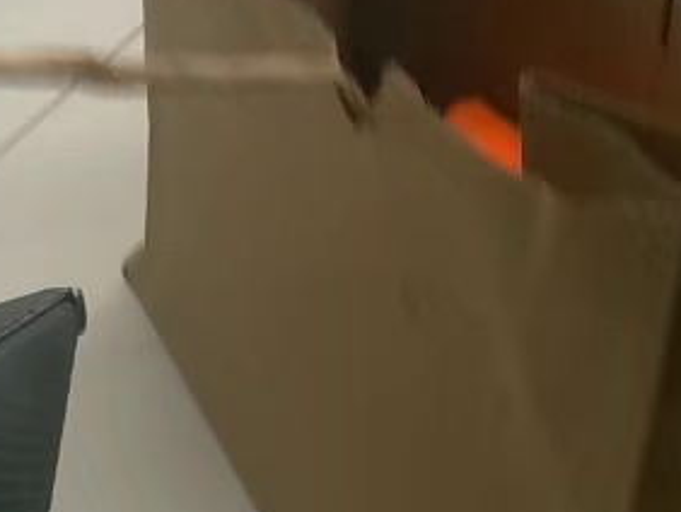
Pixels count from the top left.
what is distance of pixel column 196, row 358 to the camera
Give it in centimetres. A rough figure will do. Leave out the unit.
=> 29
Looking at this photo, what's the depth of pixel column 281, row 498, in centimetres? A rough figure will do. Leave out the unit.
=> 25
Give me the range from the camera to pixel column 204, row 390. Give it in centimetres. A rough figure will do. Leave out the unit.
=> 29
Need depth of pixel column 341, row 102 from the camera. Give it in centimetres. A rough figure will do. Leave out the unit.
=> 18
I want to know how far pixel column 167, row 158 is from the camera. Give it in centimetres. A rough figure will do. Leave out the unit.
=> 28
Say which is more distant from the camera: pixel column 641, row 220 or pixel column 1, row 498.
=> pixel column 641, row 220
I'd like to know the distance between pixel column 204, row 390 and pixel column 341, row 102. Give it in centimetres. A rough figure will do. Leave out the unit.
=> 13
